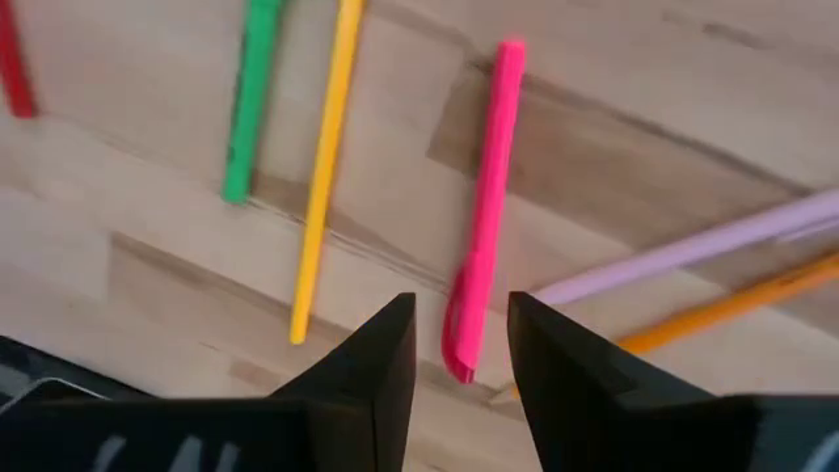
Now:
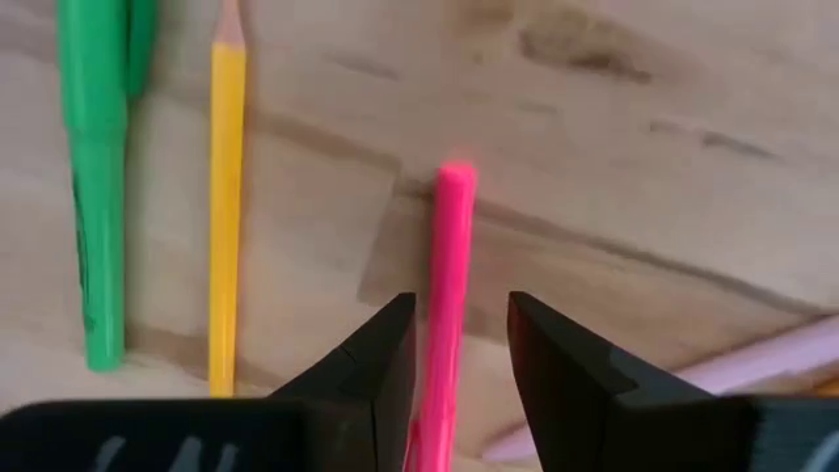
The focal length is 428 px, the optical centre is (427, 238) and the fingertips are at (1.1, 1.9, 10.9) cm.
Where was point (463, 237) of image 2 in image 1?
[511, 109]
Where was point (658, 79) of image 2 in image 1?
out of view
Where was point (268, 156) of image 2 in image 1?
[375, 32]
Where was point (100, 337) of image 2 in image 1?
[236, 173]
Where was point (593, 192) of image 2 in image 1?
[616, 71]
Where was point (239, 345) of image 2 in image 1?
[332, 197]
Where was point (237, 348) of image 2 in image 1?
[331, 197]
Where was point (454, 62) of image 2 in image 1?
out of view
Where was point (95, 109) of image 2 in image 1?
out of view
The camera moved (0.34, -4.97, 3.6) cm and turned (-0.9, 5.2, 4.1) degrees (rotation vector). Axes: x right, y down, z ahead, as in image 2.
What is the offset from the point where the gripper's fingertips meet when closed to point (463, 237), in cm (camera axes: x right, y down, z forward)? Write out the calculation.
Match in image 1: (511, 109)
Lens distortion: small
Corrected for the turn = (511, 109) rotated by (0.9, -5.2, -4.1) degrees = (462, 99)
Shift in y = 99 - 237 = -138 px
Pixels from centre = 99 - 238 = -139 px
Depth = (focal length × move down - pixels from centre × move ahead) / shift = (428 × (-4.97) - (-139) × 3.6) / (-138) = (-2127.16 - (-500.4)) / (-138) = -1626.76 / (-138) = 11.8 cm
Right of the camera = (x - centre x) × depth / focal length = (463 - 427) × 11.8 / 428 = 1.0 cm
Down from the camera = (y - centre y) × depth / focal length = (237 - 238) × 11.8 / 428 = 0.0 cm
From the fingertips = (right, down, depth) - fingertips = (1.0, 0.0, 11.8) - (1.1, 1.9, 10.9) = (-0.1, -1.9, 0.9) cm
If I closed now, would that point be between the fingertips? maybe
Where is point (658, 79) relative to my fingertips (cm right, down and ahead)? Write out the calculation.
Match in image 1: out of view, so can't triangulate
Estimated depth ≈ 9.6 cm
Right of the camera = (x - centre x) × depth / focal length = (658 - 427) × 9.6 / 428 = 5.2 cm
Down from the camera = (y - centre y) × depth / focal length = (79 - 238) × 9.6 / 428 = -3.6 cm
From the fingertips = (right, down, depth) - fingertips = (5.2, -3.6, 9.6) - (1.1, 1.9, 10.9) = (4.1, -5.5, -1.3) cm
If I closed now, would that point be between the fingertips? no
